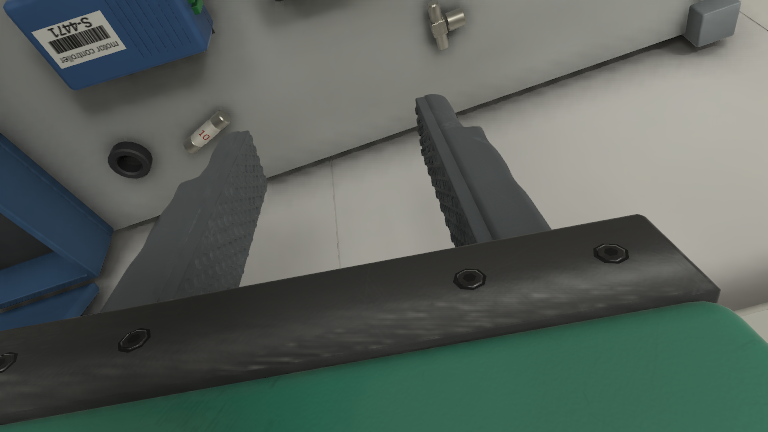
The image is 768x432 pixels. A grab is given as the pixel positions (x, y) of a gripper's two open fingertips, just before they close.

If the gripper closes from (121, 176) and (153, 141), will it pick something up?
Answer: Yes

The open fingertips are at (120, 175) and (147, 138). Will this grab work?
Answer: Yes

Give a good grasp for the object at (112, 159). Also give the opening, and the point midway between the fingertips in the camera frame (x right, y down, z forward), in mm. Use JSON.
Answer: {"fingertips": [[98, 145], [163, 167]], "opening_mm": 57, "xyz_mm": [-237, -56, 451]}

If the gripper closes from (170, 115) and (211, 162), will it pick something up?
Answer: Yes

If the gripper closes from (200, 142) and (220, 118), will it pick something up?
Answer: No

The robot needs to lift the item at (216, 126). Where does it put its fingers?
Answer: [[190, 116], [223, 140]]

